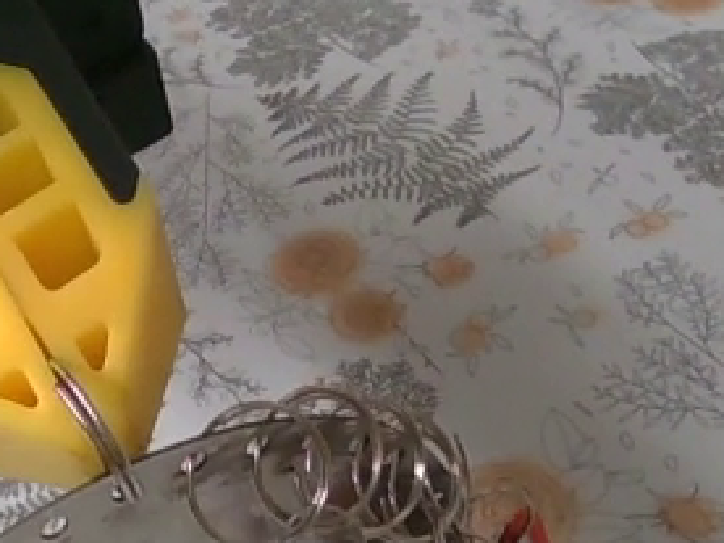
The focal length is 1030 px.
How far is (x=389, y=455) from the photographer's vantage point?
0.155m

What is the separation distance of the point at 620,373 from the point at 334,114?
21.3 cm

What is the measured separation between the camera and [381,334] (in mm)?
406

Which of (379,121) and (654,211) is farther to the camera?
(379,121)

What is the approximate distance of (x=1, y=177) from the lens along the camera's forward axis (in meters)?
0.146

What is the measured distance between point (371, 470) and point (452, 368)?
0.773 feet

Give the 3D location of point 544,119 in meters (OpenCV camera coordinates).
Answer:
(0.081, -0.069, 0.488)

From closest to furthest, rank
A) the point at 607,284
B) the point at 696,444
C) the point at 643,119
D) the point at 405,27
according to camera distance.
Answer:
the point at 696,444
the point at 607,284
the point at 643,119
the point at 405,27

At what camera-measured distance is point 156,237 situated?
0.148 metres

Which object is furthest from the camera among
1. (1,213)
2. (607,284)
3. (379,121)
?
(379,121)

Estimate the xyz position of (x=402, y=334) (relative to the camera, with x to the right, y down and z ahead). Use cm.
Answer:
(1.5, 2.5, 40.4)

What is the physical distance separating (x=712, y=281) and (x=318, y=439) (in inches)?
11.09

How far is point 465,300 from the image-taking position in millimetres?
412

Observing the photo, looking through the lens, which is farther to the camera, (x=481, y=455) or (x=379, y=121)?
(x=379, y=121)

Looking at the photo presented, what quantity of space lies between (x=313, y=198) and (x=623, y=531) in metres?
0.211

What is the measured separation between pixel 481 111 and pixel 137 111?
0.313 m

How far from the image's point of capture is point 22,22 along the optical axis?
0.151m

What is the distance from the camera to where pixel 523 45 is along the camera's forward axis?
53.4 centimetres

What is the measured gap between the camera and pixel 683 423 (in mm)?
356

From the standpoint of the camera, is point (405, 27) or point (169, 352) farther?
point (405, 27)

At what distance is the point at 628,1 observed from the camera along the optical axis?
547 mm

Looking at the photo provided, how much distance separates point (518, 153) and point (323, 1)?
194mm

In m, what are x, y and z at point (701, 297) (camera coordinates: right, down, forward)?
(0.121, 0.010, 0.395)
